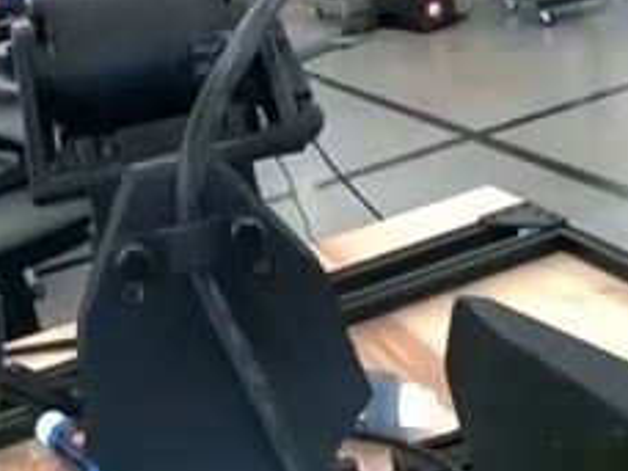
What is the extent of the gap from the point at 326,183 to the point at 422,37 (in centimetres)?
189.5

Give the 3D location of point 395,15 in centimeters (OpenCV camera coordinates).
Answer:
(44.7, -127.0, 524.8)

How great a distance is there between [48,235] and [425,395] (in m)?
0.51

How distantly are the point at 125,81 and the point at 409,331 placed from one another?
610 mm

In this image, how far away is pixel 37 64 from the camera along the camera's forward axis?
23.7 centimetres

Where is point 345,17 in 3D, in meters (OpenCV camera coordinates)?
(0.173, -1.301, 5.398)

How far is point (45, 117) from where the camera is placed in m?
0.24

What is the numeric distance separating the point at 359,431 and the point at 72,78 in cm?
47.2

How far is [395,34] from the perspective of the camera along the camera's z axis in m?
5.15

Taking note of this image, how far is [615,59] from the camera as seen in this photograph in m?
4.22

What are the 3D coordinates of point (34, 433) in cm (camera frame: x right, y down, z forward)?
(-23.6, 16.8, 73.8)

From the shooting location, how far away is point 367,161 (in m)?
3.55

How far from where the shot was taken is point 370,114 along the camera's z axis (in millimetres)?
4055

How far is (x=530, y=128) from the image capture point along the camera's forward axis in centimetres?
364.0

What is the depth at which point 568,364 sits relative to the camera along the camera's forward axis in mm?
91

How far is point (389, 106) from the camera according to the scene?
4141mm
